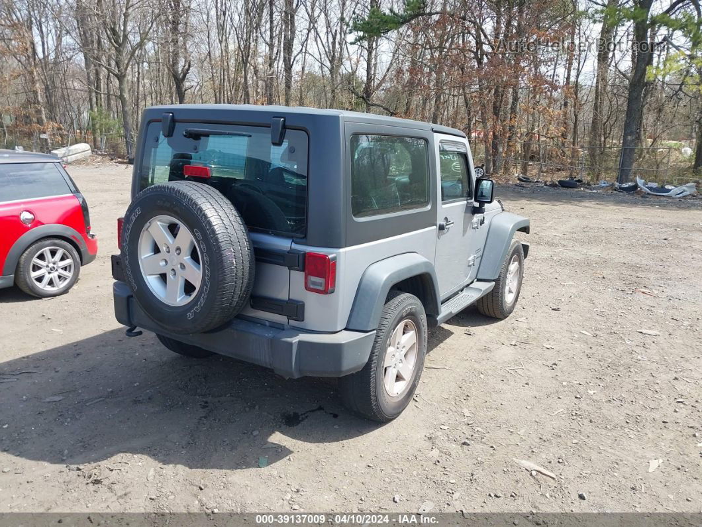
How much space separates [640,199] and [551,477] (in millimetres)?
15280

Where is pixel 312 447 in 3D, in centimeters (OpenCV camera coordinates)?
(-24, 116, 337)

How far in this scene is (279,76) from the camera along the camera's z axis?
30.3m

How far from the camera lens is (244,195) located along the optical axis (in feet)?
10.7

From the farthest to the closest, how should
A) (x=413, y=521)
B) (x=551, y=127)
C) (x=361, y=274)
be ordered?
(x=551, y=127) → (x=361, y=274) → (x=413, y=521)

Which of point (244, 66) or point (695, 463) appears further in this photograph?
point (244, 66)

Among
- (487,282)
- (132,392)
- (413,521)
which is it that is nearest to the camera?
(413,521)

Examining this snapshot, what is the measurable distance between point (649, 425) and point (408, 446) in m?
1.75

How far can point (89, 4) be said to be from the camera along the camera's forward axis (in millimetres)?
25470

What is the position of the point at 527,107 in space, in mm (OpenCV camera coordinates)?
(6750, -5976, 20390)

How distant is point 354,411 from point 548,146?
800 inches

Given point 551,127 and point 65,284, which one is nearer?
point 65,284

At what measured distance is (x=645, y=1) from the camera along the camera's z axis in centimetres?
1853

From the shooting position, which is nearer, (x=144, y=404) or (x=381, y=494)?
(x=381, y=494)

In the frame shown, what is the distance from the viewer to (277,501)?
286 centimetres

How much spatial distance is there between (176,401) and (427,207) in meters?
2.33

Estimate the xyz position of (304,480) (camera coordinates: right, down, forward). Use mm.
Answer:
(-262, 1238, 3039)

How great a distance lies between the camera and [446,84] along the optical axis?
2058cm

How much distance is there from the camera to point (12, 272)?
18.7ft

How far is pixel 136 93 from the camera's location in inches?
1580

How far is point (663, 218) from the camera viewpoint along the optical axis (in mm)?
12687

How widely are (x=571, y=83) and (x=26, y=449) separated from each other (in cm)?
2863

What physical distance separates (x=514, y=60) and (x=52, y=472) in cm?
2010
